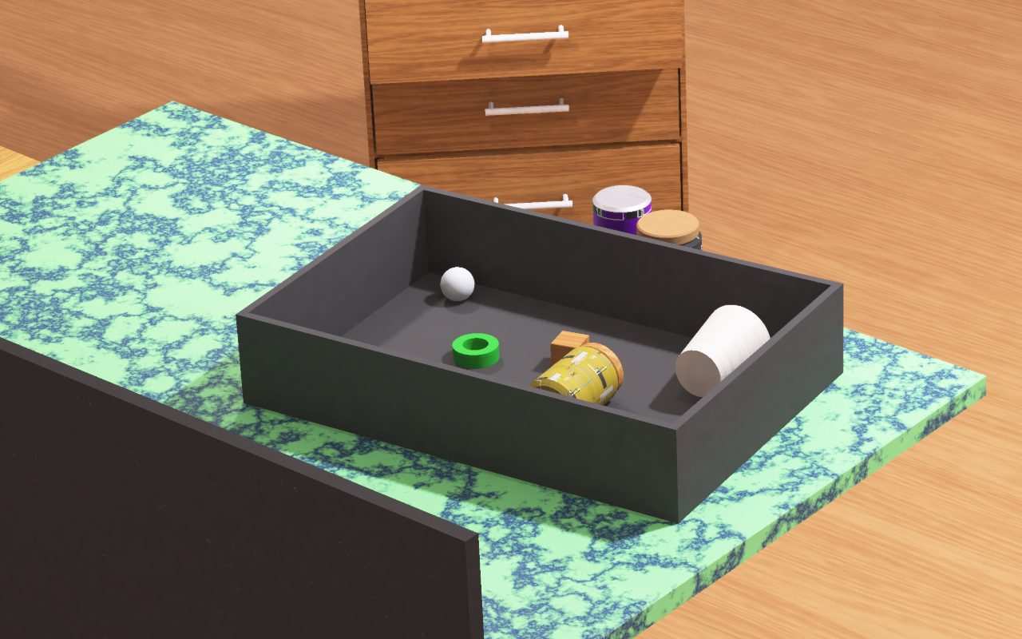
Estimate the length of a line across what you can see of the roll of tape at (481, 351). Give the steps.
Real size ≈ 5.5 cm
Edge pixels: (453, 351), (498, 351)
Apparent size = 498 - 453 = 45 px
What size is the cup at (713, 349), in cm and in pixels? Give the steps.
Real size ≈ 12.2 cm
Edge pixels: (678, 380), (754, 314)
Apparent size = √((754 - 678)² + (380 - 314)²) = 101 px
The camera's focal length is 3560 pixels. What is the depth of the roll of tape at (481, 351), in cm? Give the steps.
Distance from the camera = focal length · real size / apparent size = 3560 · 5.5 / 45 = 435.1 cm
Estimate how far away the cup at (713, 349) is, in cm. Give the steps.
Distance from the camera = focal length · real size / apparent size = 3560 · 12.2 / 101 = 430.0 cm
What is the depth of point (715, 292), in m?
4.314
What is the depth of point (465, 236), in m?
4.493
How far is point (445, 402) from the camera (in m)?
4.091
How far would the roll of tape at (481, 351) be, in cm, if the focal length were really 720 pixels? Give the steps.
Distance from the camera = focal length · real size / apparent size = 720 · 5.5 / 45 = 88.0 cm
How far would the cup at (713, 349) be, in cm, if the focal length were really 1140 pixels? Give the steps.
Distance from the camera = focal length · real size / apparent size = 1140 · 12.2 / 101 = 137.7 cm
